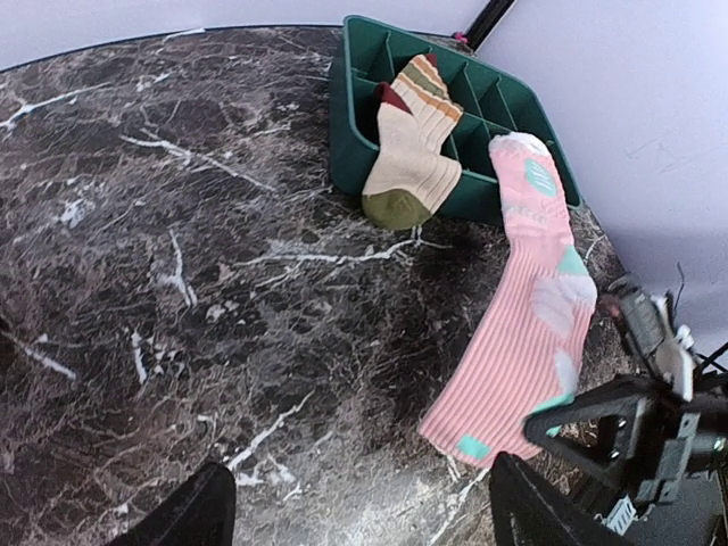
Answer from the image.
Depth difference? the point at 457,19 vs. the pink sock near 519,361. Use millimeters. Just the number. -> 423
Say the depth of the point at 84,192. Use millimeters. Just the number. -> 286
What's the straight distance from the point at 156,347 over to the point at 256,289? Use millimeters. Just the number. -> 95
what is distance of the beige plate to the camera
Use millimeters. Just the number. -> not found
